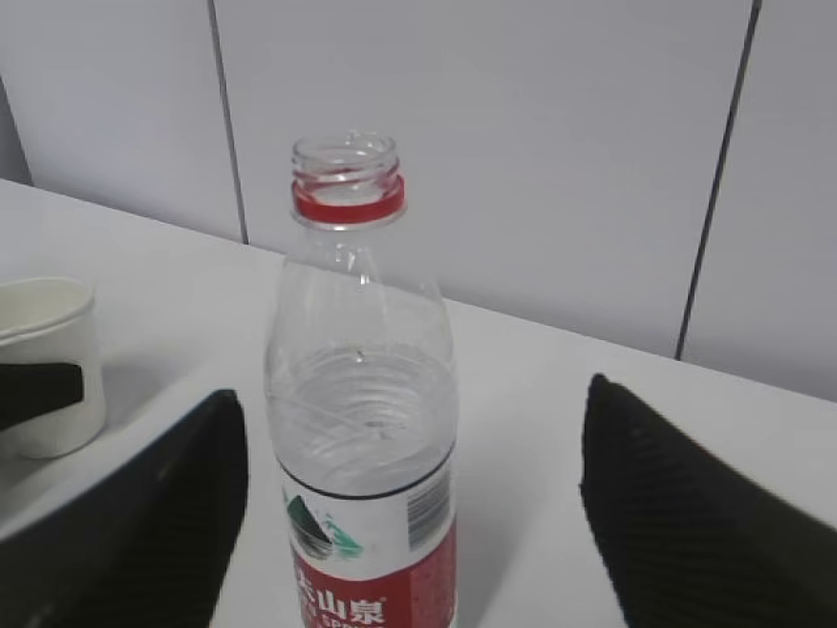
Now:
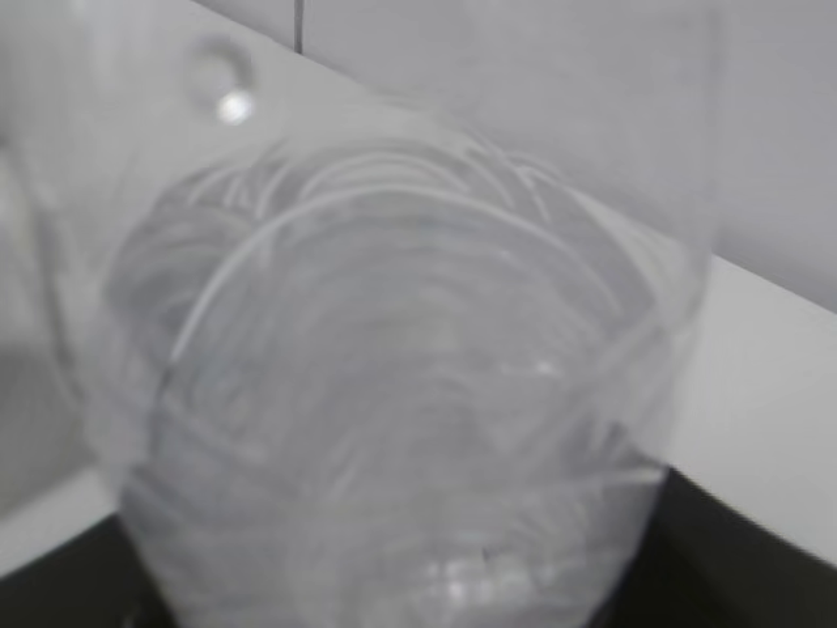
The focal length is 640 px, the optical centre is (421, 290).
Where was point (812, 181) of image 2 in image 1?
[600, 276]
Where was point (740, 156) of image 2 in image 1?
[556, 269]
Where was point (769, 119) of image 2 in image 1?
[564, 245]
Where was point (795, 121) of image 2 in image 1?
[578, 243]
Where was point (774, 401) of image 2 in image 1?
hidden
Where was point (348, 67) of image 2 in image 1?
[290, 256]
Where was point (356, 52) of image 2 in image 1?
[294, 246]
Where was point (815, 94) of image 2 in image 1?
[583, 227]
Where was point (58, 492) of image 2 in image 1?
hidden
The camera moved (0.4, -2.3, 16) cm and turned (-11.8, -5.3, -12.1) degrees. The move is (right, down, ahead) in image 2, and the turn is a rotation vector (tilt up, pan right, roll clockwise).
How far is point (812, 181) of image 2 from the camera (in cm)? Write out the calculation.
Same point in image 1: (600, 276)
Lens distortion: small
Corrected for the turn = (600, 276) rotated by (11.8, 5.3, 12.1) degrees = (683, 187)
Parallax in x = 683 - 812 = -129 px
Pixels from centre = 683 - 421 = 262 px
Depth = (focal length * move right - pixels from centre * move ahead) / parallax = (640 * 0.4 - 262 * 16) / (-129) = (256 - 4192) / (-129) = -3936 / (-129) = 30.5 cm
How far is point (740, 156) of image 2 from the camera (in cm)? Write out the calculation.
Same point in image 1: (556, 269)
Lens distortion: small
Corrected for the turn = (556, 269) rotated by (11.8, 5.3, 12.1) degrees = (639, 170)
Parallax in x = 639 - 740 = -101 px
Pixels from centre = 639 - 421 = 218 px
Depth = (focal length * move right - pixels from centre * move ahead) / parallax = (640 * 0.4 - 218 * 16) / (-101) = (256 - 3488) / (-101) = -3232 / (-101) = 32.0 cm
